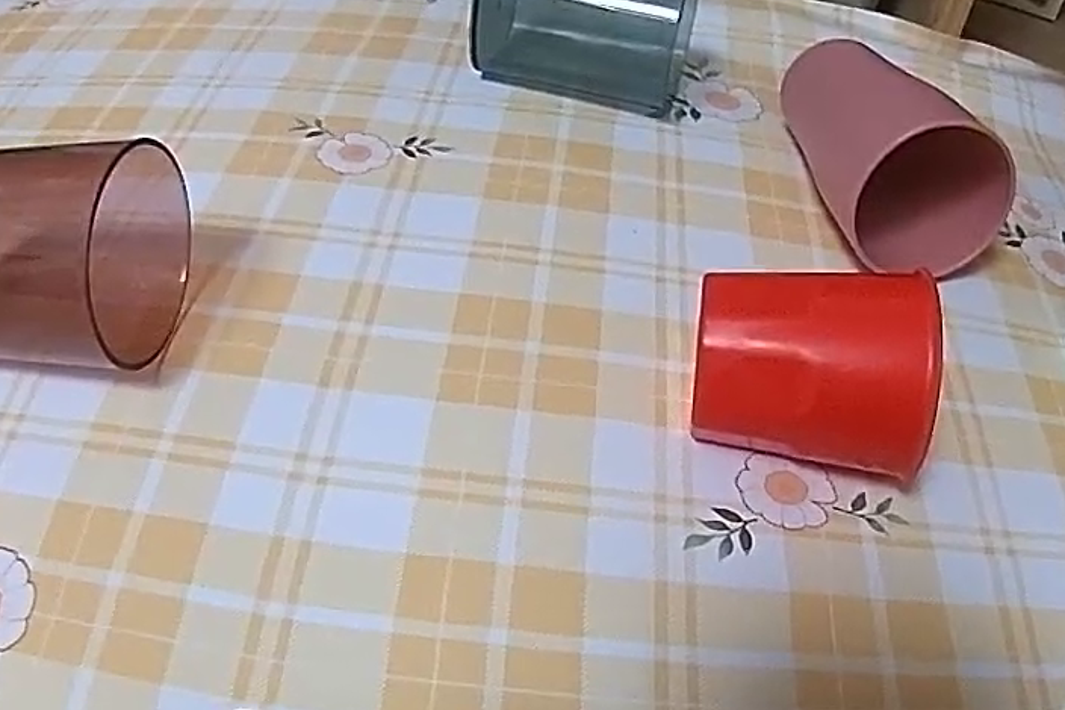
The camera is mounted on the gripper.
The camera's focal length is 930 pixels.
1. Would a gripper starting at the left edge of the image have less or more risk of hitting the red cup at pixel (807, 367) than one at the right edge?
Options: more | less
less
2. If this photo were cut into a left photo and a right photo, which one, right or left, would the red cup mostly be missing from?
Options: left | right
left
